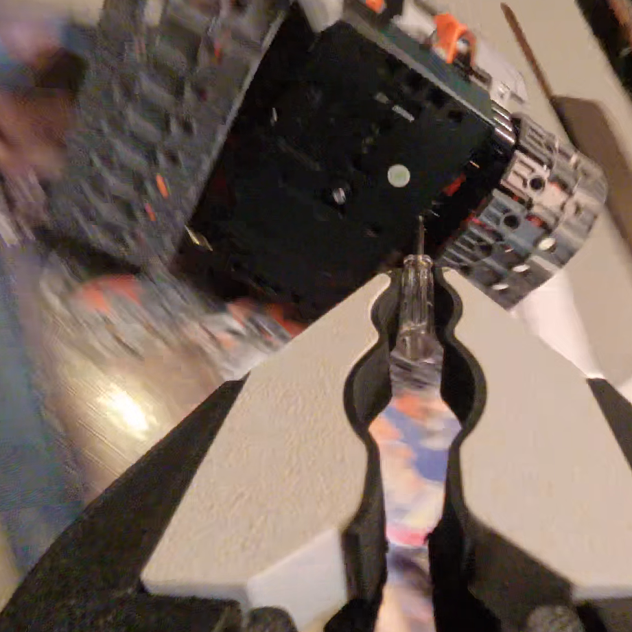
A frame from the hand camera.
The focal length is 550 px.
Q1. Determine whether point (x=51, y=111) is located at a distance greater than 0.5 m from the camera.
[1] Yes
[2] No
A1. 2

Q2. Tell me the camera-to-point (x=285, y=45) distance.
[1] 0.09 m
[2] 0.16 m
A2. 2

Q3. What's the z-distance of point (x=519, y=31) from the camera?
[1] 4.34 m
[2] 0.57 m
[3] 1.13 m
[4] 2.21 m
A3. 2

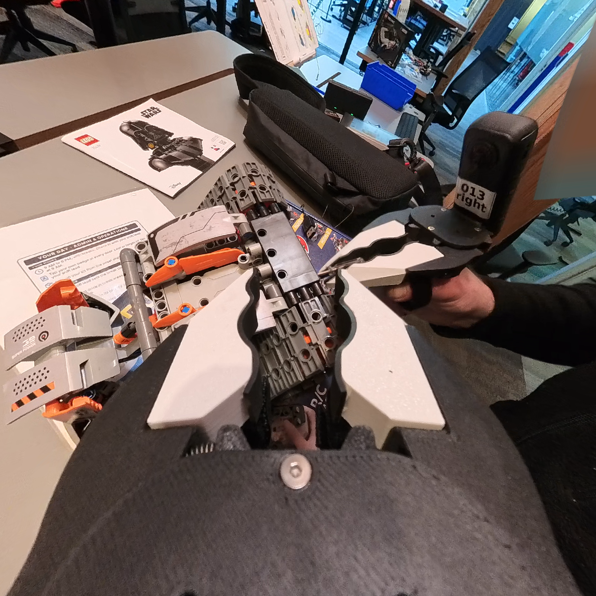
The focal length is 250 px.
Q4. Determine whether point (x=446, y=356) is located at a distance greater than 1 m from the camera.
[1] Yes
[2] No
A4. 1

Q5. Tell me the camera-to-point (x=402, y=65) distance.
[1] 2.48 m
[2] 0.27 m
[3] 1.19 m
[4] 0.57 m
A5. 1

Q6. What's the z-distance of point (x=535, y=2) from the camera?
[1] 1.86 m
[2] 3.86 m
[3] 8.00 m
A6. 2

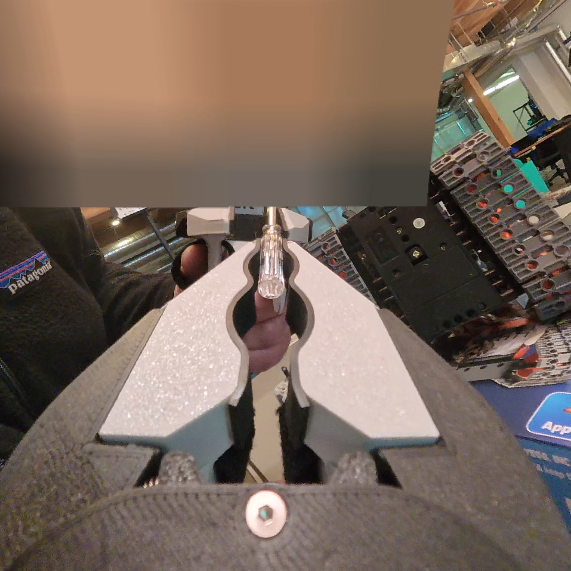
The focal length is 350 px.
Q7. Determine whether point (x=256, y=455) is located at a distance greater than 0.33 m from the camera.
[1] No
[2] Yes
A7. 2

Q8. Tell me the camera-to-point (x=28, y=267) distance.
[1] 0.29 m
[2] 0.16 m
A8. 1

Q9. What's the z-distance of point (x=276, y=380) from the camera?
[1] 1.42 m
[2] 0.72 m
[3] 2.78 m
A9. 2

